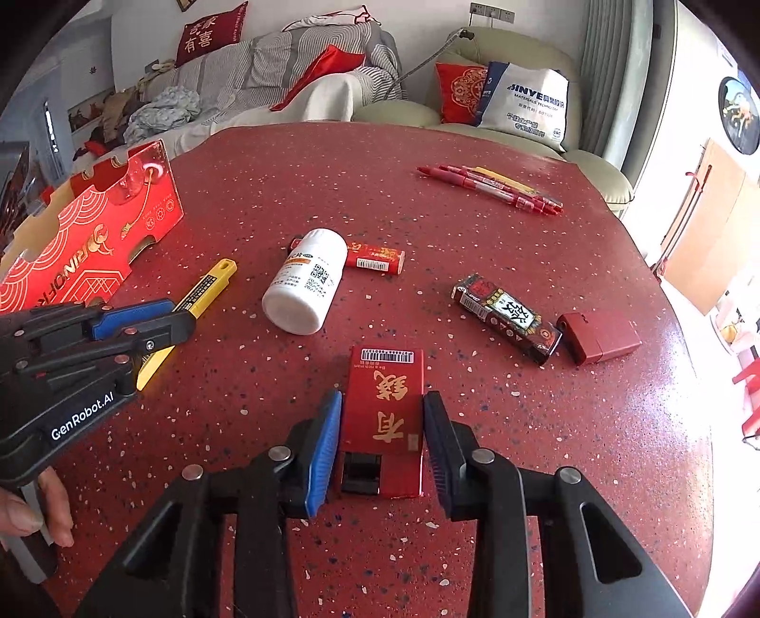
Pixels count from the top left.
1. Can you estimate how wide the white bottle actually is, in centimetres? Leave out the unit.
3.0
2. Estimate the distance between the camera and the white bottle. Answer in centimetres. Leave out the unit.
13.0
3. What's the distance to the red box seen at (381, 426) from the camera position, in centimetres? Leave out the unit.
11.1
